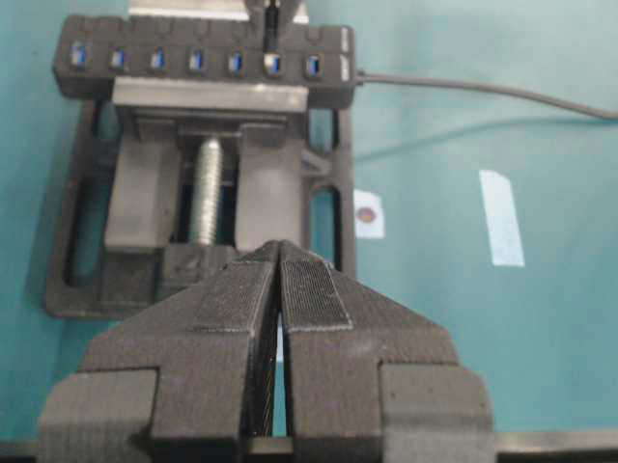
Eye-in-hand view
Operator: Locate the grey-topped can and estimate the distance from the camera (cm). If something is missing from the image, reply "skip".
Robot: skip
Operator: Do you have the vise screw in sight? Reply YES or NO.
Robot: YES
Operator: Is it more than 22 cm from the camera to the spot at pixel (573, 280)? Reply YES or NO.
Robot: YES
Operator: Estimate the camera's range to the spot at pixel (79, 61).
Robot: 30.7 cm
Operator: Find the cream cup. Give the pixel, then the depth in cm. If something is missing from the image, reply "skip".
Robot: skip
